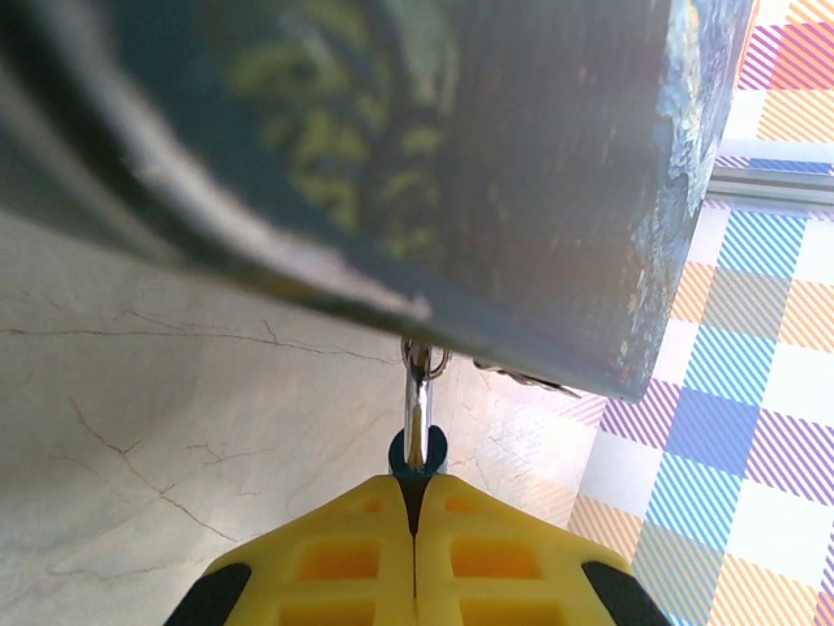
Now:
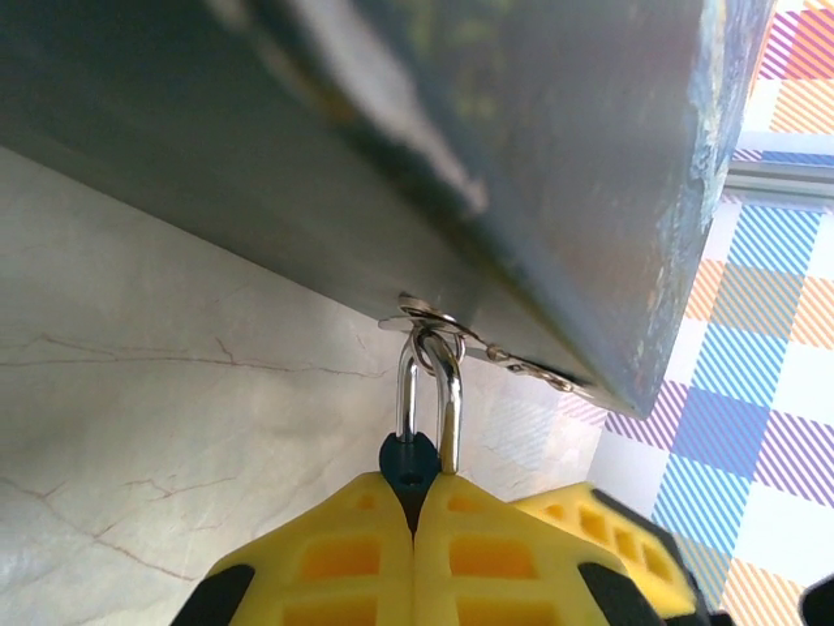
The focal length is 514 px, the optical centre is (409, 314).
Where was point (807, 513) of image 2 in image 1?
[797, 508]
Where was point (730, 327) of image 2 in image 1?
[720, 329]
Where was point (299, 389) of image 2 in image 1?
[329, 370]
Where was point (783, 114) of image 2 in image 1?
[769, 122]
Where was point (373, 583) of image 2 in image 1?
on the gripper
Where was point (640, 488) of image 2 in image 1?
[635, 486]
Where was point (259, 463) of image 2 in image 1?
[295, 437]
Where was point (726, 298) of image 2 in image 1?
[716, 300]
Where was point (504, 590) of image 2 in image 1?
on the gripper
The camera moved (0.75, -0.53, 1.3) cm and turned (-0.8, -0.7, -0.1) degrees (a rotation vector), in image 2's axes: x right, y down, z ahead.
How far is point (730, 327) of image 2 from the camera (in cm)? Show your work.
Same point in image 1: (720, 329)
Lens distortion: small
Corrected for the turn = (720, 329) rotated by (0.8, 0.7, 0.1) degrees = (729, 322)
Disparity in y = 322 - 327 = -5 px, too small to triangulate
Depth ≈ 65.2 cm
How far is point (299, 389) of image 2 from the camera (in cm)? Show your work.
Same point in image 1: (329, 370)
Lens distortion: small
Corrected for the turn = (329, 370) rotated by (0.8, 0.7, 0.1) degrees = (335, 363)
Disparity in x = 335 - 299 = 36 px
Pixels from centre = 335 - 409 = -74 px
Depth = (focal length · move right - pixels from centre · move ahead) / disparity = (514 · 0.75 - (-74) · 1.3) / 36 = (385.5 - (-96.2)) / 36 = 481.7 / 36 = 13.4 cm
